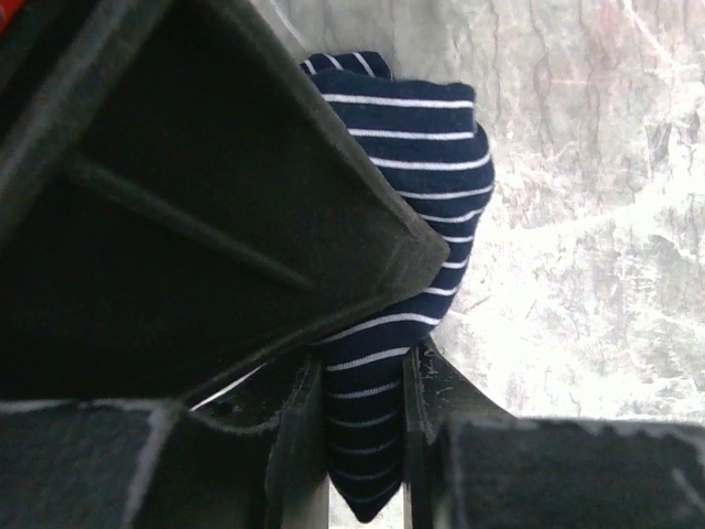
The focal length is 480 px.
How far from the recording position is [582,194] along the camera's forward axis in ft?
0.502

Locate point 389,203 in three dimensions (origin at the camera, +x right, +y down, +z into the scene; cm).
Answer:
(0.7, -1.1, 8.6)

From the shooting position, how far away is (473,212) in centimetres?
10.3

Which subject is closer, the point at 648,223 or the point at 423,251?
the point at 423,251

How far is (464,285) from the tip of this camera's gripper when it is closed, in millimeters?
35

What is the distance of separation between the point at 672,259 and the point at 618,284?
2.2 centimetres

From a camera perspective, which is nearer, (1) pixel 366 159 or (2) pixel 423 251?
(1) pixel 366 159

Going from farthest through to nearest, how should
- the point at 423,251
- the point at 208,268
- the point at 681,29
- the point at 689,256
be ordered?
1. the point at 689,256
2. the point at 681,29
3. the point at 423,251
4. the point at 208,268

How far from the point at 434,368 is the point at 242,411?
0.130ft

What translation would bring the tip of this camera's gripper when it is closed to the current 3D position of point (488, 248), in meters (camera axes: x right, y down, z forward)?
(0.038, -0.024, 0.007)

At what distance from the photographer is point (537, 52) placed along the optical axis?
0.140 metres

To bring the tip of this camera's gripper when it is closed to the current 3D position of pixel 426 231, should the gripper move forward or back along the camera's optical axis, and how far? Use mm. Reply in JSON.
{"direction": "back", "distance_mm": 50}

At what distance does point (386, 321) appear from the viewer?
0.106 m

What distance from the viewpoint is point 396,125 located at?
0.309ft

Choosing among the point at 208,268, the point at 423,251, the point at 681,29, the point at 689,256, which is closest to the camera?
the point at 208,268

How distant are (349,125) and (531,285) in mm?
98

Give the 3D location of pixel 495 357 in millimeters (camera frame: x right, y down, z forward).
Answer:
(52, 34, 168)

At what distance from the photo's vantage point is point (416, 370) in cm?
9.4

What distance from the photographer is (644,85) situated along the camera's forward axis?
145 mm

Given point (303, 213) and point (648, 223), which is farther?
point (648, 223)

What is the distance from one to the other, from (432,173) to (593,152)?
8.4 cm

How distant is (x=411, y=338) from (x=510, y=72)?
3.56 inches

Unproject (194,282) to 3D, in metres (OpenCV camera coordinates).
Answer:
(-0.021, 0.002, 0.067)

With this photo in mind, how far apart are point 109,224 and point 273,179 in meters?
0.021

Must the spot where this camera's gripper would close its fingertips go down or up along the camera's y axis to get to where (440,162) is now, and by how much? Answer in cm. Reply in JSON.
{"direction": "up", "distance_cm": 3.9}

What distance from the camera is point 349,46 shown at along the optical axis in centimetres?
13.8

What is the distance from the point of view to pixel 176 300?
66 millimetres
